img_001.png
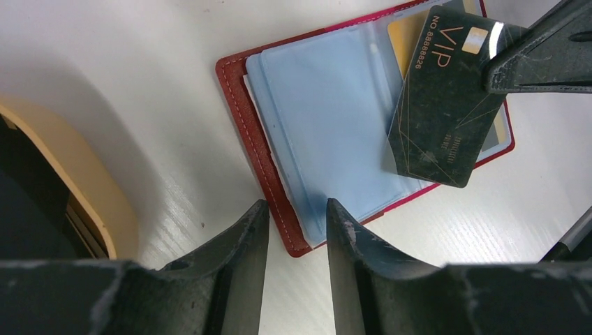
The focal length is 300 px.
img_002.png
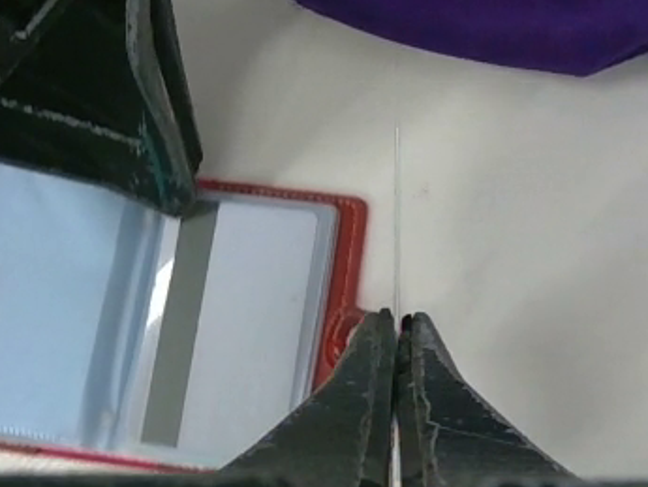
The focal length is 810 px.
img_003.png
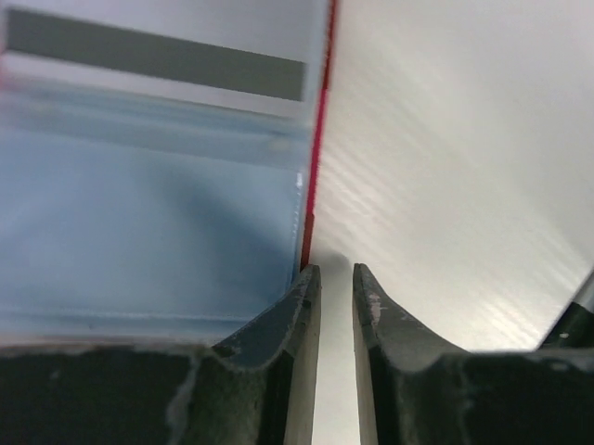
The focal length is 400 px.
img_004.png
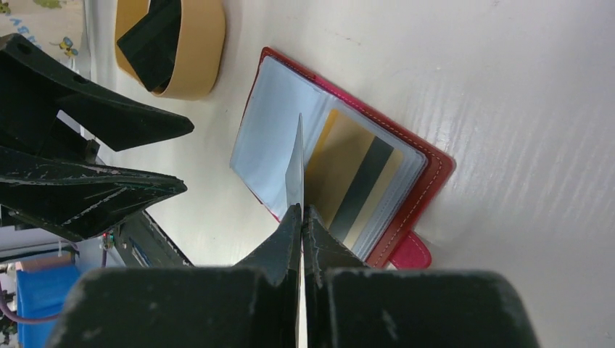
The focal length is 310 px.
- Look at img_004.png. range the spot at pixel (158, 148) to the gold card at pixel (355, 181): 32 cm.
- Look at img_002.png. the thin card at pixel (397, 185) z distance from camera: 30 cm.
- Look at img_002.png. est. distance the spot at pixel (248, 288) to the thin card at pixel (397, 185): 6 cm.
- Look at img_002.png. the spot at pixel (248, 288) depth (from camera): 29 cm.
